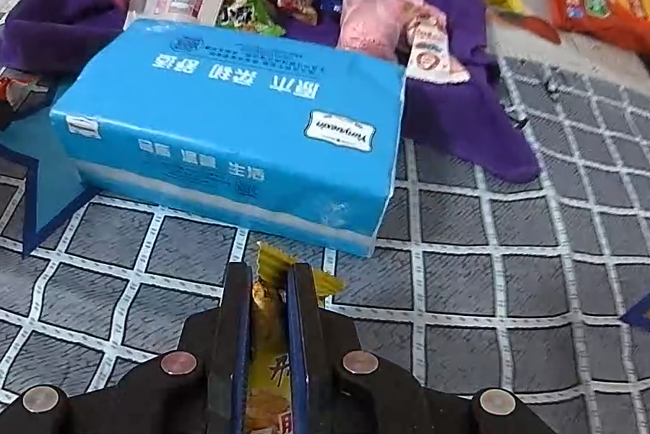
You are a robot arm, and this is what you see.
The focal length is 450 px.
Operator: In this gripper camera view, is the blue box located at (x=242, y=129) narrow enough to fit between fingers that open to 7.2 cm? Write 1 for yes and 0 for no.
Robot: 0
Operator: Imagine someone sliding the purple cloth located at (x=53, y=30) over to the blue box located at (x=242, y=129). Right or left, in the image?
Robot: right
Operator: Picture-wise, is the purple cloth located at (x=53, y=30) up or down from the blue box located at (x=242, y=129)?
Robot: up
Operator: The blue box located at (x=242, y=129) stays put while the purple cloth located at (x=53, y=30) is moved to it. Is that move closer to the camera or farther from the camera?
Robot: closer
